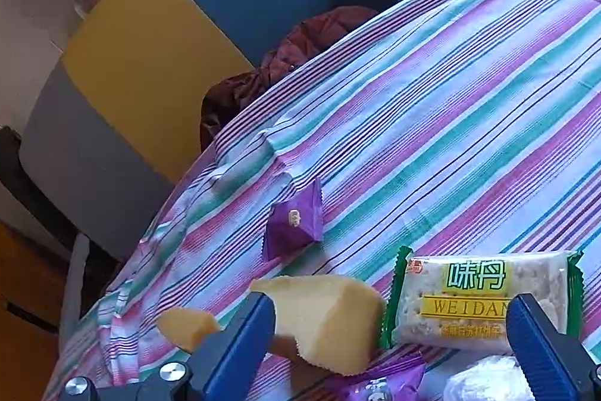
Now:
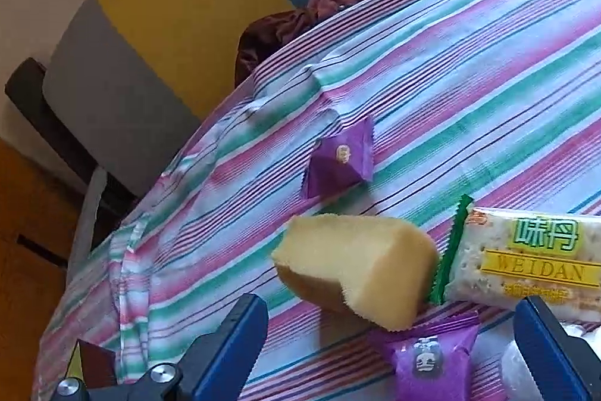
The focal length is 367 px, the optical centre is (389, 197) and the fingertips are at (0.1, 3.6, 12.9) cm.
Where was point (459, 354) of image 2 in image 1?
[406, 392]
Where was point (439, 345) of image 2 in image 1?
[388, 385]
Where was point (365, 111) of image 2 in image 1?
[314, 173]
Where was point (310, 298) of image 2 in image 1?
[278, 352]
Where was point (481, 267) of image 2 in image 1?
[420, 312]
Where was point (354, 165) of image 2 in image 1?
[305, 227]
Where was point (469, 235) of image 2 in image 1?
[409, 283]
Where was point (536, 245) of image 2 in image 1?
[467, 287]
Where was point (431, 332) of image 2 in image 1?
[381, 374]
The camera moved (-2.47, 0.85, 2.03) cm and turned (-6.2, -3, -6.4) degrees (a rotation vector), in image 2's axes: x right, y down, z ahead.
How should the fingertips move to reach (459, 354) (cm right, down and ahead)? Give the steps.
Match in image 1: (406, 392)
Lens distortion: too large to triangulate
Depth by eye ≈ 15.5 cm
Right of the camera ≈ 3.2 cm
Down from the camera ≈ 7.2 cm
Offset = (right, down, depth) - fingertips = (3.2, 7.2, 15.5) - (0.1, 3.6, 12.9) = (3.1, 3.6, 2.6) cm
Is that point where the fingertips would close? no
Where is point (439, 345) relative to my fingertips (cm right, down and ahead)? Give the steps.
Match in image 1: (388, 385)
Lens distortion: too large to triangulate
Depth by eye ≈ 16.1 cm
Right of the camera ≈ 2.3 cm
Down from the camera ≈ 6.9 cm
Offset = (right, down, depth) - fingertips = (2.3, 6.9, 16.1) - (0.1, 3.6, 12.9) = (2.2, 3.3, 3.2) cm
Is that point where the fingertips would close? no
